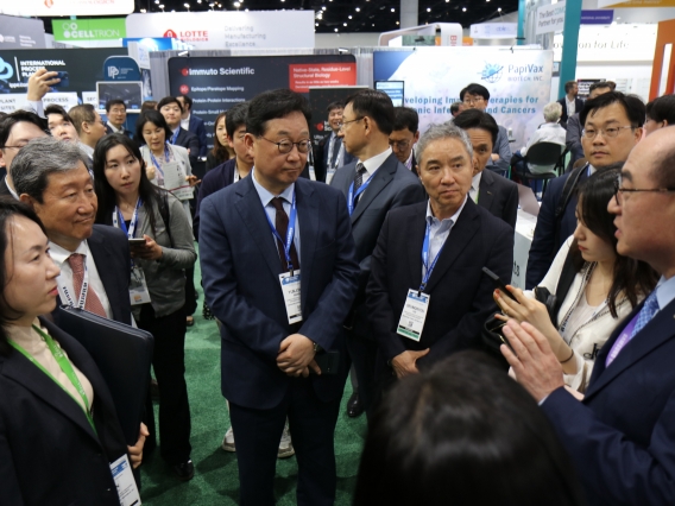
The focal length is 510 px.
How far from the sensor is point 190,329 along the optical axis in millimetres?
4483

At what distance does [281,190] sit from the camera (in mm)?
1946

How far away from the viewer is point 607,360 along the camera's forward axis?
1.24m

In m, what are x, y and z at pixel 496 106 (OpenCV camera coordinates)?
(2.97, -2.75, 9.69)

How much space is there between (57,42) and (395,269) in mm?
16126

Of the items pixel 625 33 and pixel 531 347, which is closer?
pixel 531 347

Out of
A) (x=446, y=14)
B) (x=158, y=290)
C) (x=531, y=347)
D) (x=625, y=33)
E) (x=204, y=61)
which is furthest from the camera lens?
(x=446, y=14)

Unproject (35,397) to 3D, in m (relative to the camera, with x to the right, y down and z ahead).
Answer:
(-0.67, 0.32, 1.12)

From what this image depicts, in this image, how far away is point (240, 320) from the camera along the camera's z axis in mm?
1804

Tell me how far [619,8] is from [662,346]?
18781mm

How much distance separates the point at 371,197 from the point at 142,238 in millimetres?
1096

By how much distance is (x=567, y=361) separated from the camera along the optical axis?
1.50m

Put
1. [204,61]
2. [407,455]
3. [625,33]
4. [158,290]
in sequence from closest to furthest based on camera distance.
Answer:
[407,455]
[158,290]
[204,61]
[625,33]

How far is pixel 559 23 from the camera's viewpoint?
7933mm

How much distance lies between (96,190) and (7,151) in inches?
25.0

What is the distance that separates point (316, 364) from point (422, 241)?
0.68 meters

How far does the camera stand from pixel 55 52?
29.3 ft

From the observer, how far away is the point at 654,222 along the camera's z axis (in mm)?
1095

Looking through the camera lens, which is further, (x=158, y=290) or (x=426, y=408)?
(x=158, y=290)

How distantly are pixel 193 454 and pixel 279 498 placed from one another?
64cm

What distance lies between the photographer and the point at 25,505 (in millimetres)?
1115

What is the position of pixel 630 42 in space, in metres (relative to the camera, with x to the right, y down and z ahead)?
(7.97, -5.74, 14.15)
